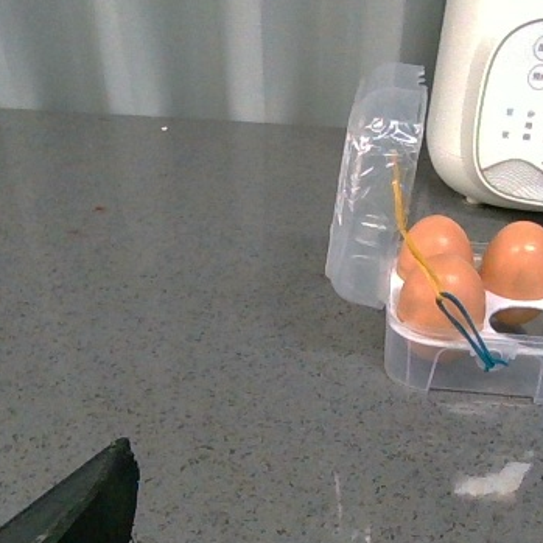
[request] Which way is the smooth orange-brown egg near (436,234), left or right of the gripper jaws?
[reply] right
[request] Forward distance along the gripper's pointing direction, fingertips to the smooth orange-brown egg near (436,234)? (Unit: mm)
[reply] 226
